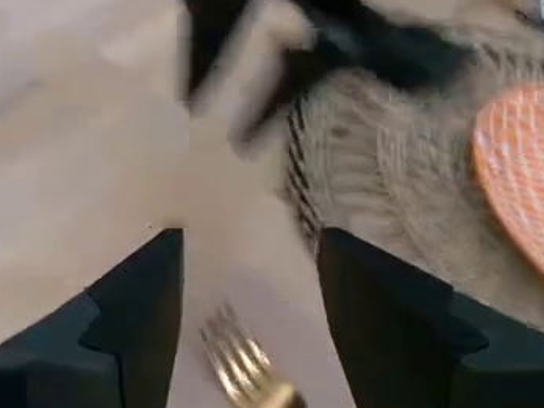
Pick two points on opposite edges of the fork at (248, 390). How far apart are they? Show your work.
True span ≈ 2.5 cm
Edge pixels: (233, 403), (274, 369)
Span in pixels = sqrt((274 - 233)^2 + (403 - 369)^2) = 53 px
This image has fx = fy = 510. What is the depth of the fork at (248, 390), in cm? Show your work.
Depth = focal length * true span / span in pixels = 510 * 2.5 / 53 = 24.1 cm
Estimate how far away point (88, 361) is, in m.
0.055
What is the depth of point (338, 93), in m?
0.383
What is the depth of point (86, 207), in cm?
28.8
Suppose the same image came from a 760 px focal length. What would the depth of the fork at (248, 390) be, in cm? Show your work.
Depth = focal length * true span / span in pixels = 760 * 2.5 / 53 = 35.8 cm
